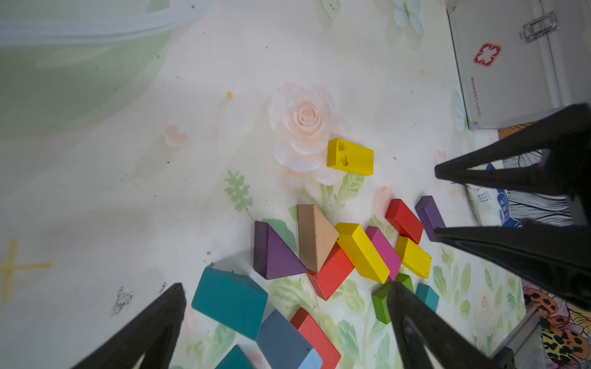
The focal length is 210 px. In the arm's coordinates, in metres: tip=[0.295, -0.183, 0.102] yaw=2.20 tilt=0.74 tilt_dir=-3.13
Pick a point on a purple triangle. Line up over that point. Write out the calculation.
Purple triangle: at (278, 263)
Where the gripper would land: (237, 251)
Offset right in the picture ≈ 0.026 m
Offset up in the picture ≈ -0.005 m
Picture right, in the arm's axes = (cos(yaw), sin(yaw)) = (cos(2.20), sin(2.20)) = (-0.589, 0.808)
Picture up, in the arm's axes = (-sin(yaw), cos(yaw)) = (-0.808, -0.589)
Move = offset right · picture right + offset up · picture up = 0.026 · (-0.589, 0.808) + (-0.005) · (-0.808, -0.589) = (-0.011, 0.024) m
New position = tip + move = (0.295, -0.183) + (-0.011, 0.024) = (0.284, -0.159) m
Length of the move = √((-0.011)² + 0.024²) = 0.026 m
Lined up already (within 0.02 m)? 0.026 ≥ 0.02, so no
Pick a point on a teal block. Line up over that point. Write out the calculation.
Teal block: at (231, 299)
Where the gripper would land: (237, 251)
Offset right in the picture ≈ -0.010 m
Offset up in the picture ≈ -0.026 m
Picture right, in the arm's axes = (cos(yaw), sin(yaw)) = (cos(2.20), sin(2.20)) = (-0.589, 0.808)
Picture up, in the arm's axes = (-sin(yaw), cos(yaw)) = (-0.808, -0.589)
Move = offset right · picture right + offset up · picture up = -0.010 · (-0.589, 0.808) + (-0.026) · (-0.808, -0.589) = (0.027, 0.007) m
New position = tip + move = (0.295, -0.183) + (0.027, 0.007) = (0.322, -0.176) m
Length of the move = √(0.027² + 0.007²) = 0.028 m
Lined up already (within 0.02 m)? 0.028 ≥ 0.02, so no
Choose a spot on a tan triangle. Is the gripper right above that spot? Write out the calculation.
Tan triangle: at (319, 235)
Where the gripper would land: (237, 251)
Offset right in the picture ≈ 0.068 m
Offset up in the picture ≈ 0.012 m
Picture right, in the arm's axes = (cos(yaw), sin(yaw)) = (cos(2.20), sin(2.20)) = (-0.589, 0.808)
Picture up, in the arm's axes = (-sin(yaw), cos(yaw)) = (-0.808, -0.589)
Move = offset right · picture right + offset up · picture up = 0.068 · (-0.589, 0.808) + 0.012 · (-0.808, -0.589) = (-0.050, 0.048) m
New position = tip + move = (0.295, -0.183) + (-0.050, 0.048) = (0.245, -0.135) m
Length of the move = √((-0.050)² + 0.048²) = 0.069 m
Lined up (within 0.02 m)? 0.069 ≥ 0.02, so no
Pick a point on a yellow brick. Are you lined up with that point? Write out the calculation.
Yellow brick: at (349, 156)
Where the gripper would land: (237, 251)
Offset right in the picture ≈ 0.124 m
Offset up in the picture ≈ 0.089 m
Picture right, in the arm's axes = (cos(yaw), sin(yaw)) = (cos(2.20), sin(2.20)) = (-0.589, 0.808)
Picture up, in the arm's axes = (-sin(yaw), cos(yaw)) = (-0.808, -0.589)
Move = offset right · picture right + offset up · picture up = 0.124 · (-0.589, 0.808) + 0.089 · (-0.808, -0.589) = (-0.145, 0.048) m
New position = tip + move = (0.295, -0.183) + (-0.145, 0.048) = (0.150, -0.135) m
Length of the move = √((-0.145)² + 0.048²) = 0.153 m
Lined up (within 0.02 m)? 0.153 ≥ 0.02, so no
